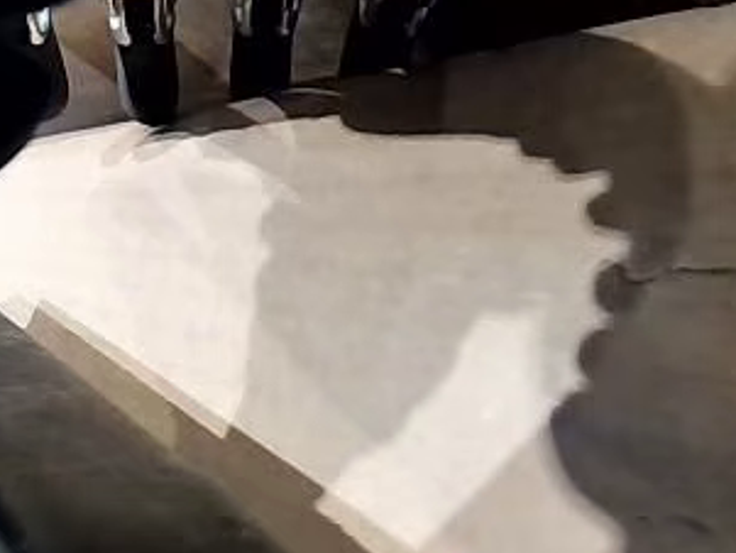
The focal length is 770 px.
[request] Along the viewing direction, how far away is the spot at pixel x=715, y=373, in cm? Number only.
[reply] 8.8
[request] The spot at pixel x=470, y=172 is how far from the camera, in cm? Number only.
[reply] 11.6
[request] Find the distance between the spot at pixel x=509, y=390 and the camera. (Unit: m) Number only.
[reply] 0.100
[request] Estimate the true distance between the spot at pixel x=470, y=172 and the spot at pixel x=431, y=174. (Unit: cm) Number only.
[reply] 0.7
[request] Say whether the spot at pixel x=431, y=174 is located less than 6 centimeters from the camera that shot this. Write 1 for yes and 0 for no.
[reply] 0
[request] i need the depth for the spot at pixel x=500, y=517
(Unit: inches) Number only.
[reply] 3.7
